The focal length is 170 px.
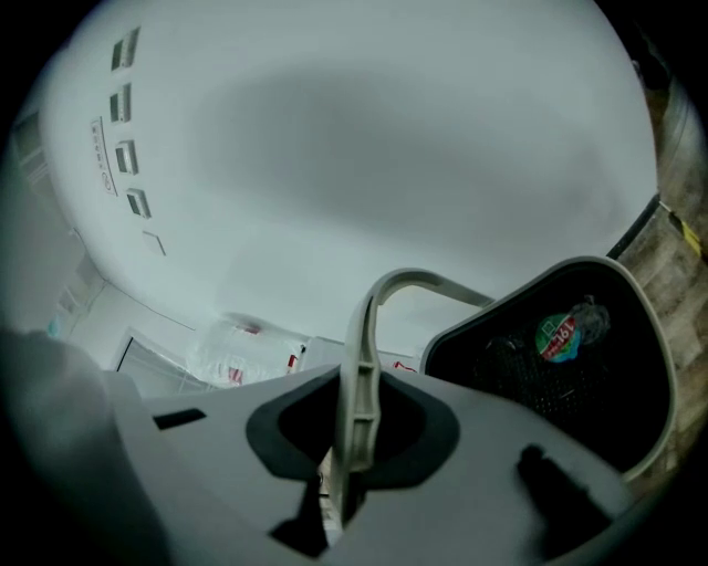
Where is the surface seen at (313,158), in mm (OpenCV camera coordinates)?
(-54, -157, 181)

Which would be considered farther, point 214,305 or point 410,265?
point 214,305

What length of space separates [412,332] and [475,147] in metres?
0.50

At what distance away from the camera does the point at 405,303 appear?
40.0cm

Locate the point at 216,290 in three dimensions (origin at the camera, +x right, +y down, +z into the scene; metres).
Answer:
(-0.418, 0.023, 0.415)

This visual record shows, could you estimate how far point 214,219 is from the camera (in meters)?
0.24

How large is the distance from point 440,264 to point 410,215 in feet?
0.41

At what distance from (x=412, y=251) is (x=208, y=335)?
0.71 meters

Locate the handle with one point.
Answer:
[360,355]

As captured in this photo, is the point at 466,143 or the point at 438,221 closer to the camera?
the point at 466,143

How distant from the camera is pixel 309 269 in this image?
329 millimetres

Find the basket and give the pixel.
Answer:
[553,366]

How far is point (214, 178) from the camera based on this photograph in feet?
0.62

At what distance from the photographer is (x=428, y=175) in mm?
186

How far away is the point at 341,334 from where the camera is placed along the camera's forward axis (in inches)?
21.91

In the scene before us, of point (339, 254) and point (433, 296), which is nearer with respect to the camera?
point (339, 254)

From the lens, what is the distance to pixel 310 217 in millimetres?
244

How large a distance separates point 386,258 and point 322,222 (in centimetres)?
12.7

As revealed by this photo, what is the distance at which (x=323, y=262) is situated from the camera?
12.36 inches
